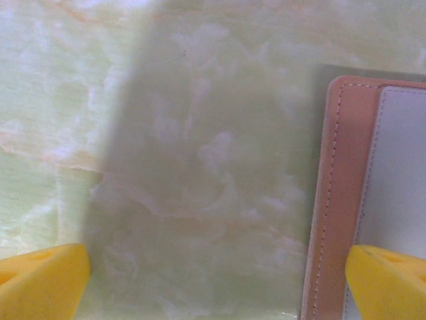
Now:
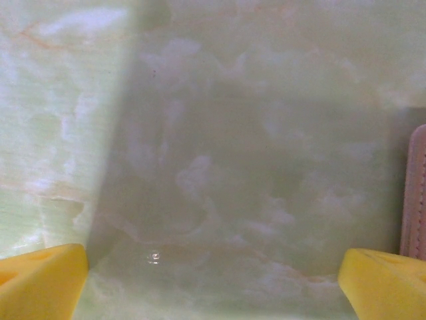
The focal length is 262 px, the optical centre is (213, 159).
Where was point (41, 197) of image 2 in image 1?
[59, 166]
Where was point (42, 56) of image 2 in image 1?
[76, 27]
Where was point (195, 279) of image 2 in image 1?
[210, 253]
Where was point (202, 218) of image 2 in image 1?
[221, 192]
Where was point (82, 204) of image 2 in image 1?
[101, 175]
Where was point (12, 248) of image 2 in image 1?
[22, 218]
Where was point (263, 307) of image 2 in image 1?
[274, 282]
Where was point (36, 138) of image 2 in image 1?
[60, 106]
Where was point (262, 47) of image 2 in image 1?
[283, 38]
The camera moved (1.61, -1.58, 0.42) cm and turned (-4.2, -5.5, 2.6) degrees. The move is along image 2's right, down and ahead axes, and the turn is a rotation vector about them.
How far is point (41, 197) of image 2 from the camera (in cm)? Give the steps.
Same point in image 1: (59, 166)
Lens distortion: small
Corrected for the turn = (59, 166) rotated by (4.2, 5.5, -2.6) degrees = (91, 153)
Shift in x = 91 - 41 = 50 px
Pixels from centre = 91 - 213 = -122 px
Depth = (focal length × move right - pixels from centre × move ahead) / shift = (262 × 1.61 - (-122) × 0.42) / 50 = (421.82 - (-51.24)) / 50 = 473.06 / 50 = 9.5 cm
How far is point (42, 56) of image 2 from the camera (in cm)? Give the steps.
Same point in image 1: (76, 27)
Lens distortion: small
Corrected for the turn = (76, 27) rotated by (4.2, 5.5, -2.6) degrees = (96, 15)
Shift in x = 96 - 42 = 54 px
Pixels from centre = 96 - 213 = -117 px
Depth = (focal length × move right - pixels from centre × move ahead) / shift = (262 × 1.61 - (-117) × 0.42) / 54 = (421.82 - (-49.14)) / 54 = 470.96 / 54 = 8.7 cm
